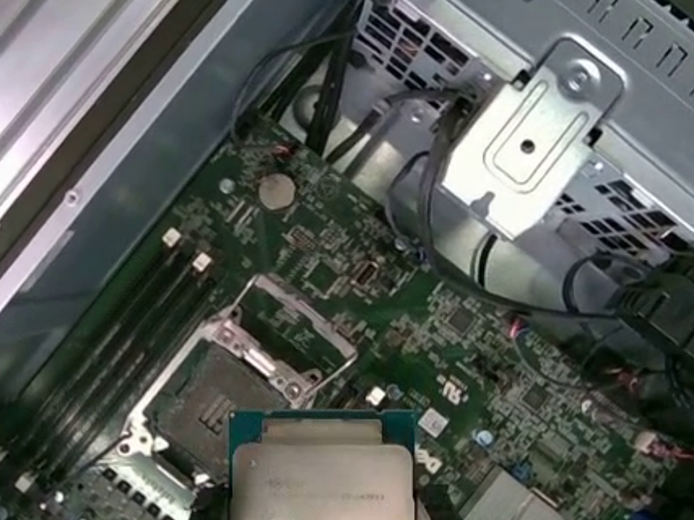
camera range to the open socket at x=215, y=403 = 34.4 cm.
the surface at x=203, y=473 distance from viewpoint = 34.2 cm.
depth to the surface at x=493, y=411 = 36.1 cm.
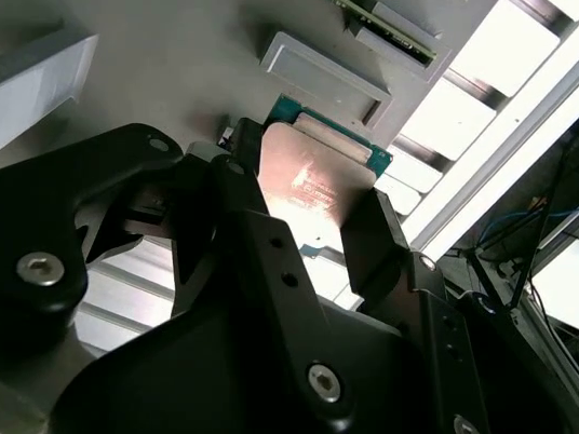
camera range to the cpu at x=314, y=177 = 14.5 cm.
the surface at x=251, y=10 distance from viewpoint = 17.5 cm.
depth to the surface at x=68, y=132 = 20.6 cm.
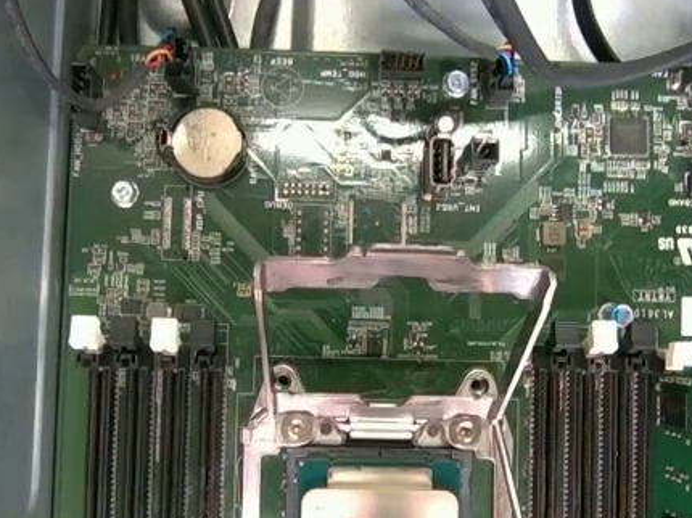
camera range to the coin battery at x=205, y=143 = 18.2 cm.
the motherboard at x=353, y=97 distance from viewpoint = 19.0 cm.
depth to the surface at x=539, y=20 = 20.9 cm.
